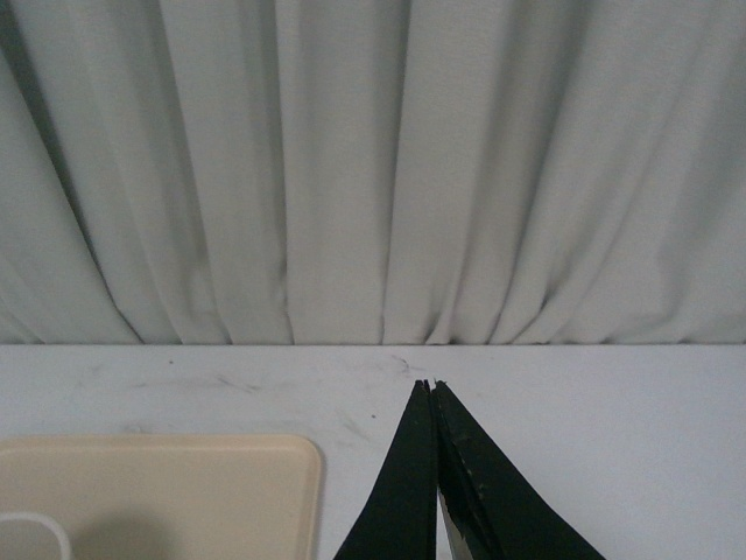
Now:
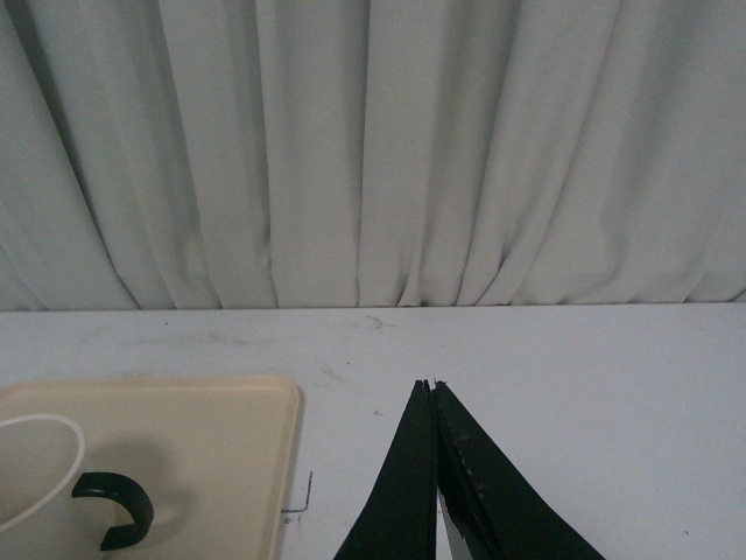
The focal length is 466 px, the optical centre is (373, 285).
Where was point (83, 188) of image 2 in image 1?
[78, 216]
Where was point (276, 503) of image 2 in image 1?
out of view
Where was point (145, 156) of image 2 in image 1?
[147, 185]
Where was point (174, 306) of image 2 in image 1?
[179, 341]
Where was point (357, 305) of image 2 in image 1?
[380, 342]
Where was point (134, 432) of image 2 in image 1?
[133, 503]
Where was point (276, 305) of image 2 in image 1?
[292, 341]
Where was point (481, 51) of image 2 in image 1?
[537, 69]
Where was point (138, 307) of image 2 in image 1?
[140, 341]
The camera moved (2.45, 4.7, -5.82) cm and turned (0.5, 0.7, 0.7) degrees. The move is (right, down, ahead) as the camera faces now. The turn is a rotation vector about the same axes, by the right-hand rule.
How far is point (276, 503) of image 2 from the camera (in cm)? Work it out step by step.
Same point in image 1: out of view, so can't triangulate
Estimated depth ≈ 35.8 cm
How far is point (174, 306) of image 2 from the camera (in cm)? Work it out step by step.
Same point in image 1: (179, 341)
Lens distortion: small
Corrected for the turn = (179, 341) rotated by (-0.5, -0.7, -0.7) degrees = (173, 348)
Shift in y = 348 - 306 = 42 px
Pixels from centre = 348 - 285 = 63 px
Depth = (focal length × move down - pixels from centre × move ahead) / shift = (466 × 4.7 - 63 × (-5.82)) / 42 = (2190.2 - (-366.66)) / 42 = 2556.86 / 42 = 60.9 cm
